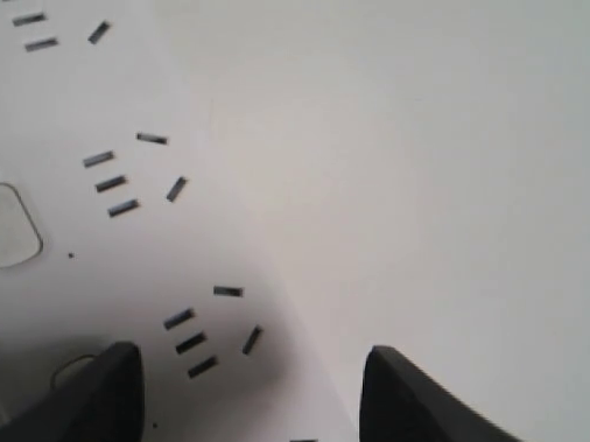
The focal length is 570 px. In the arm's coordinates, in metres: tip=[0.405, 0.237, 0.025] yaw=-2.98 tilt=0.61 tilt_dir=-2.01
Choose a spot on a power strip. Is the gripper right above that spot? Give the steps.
Power strip: at (65, 110)
Going straight down, the gripper lands at: (227, 406)
Offset right in the image ≈ -0.040 m
Offset up in the image ≈ 0.066 m
Image right, in the arm's axes = (cos(yaw), sin(yaw)) = (cos(-2.98), sin(-2.98)) = (-0.987, -0.161)
Image up, in the arm's axes = (-sin(yaw), cos(yaw)) = (0.161, -0.987)
Move = offset right × image right + offset up × image up = -0.040 × (-0.987, -0.161) + 0.066 × (0.161, -0.987) = (0.050, -0.059) m
Target = tip + move = (0.405, 0.237) + (0.050, -0.059) = (0.455, 0.178) m
Distance to move = √(0.050² + (-0.059)²) = 0.077 m
Lined up (within 0.02 m)? 0.077 ≥ 0.02, so no
